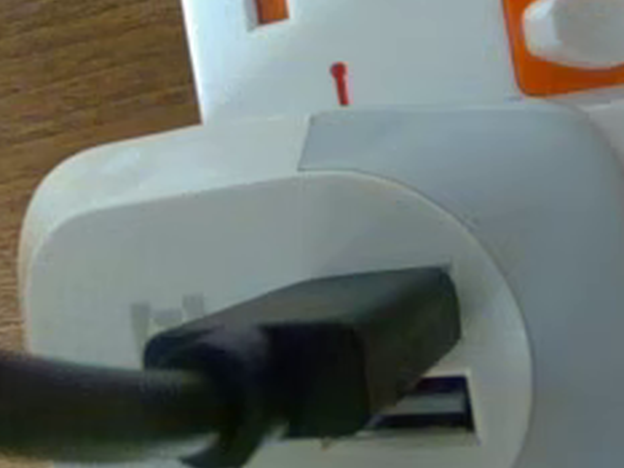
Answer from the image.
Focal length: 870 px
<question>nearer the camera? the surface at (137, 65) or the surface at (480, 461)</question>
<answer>The surface at (480, 461), by the look of it.</answer>
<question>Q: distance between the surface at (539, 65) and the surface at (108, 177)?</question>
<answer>Around 2.2 inches.</answer>
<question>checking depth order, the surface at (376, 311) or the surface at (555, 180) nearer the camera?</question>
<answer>Closer: the surface at (376, 311)</answer>
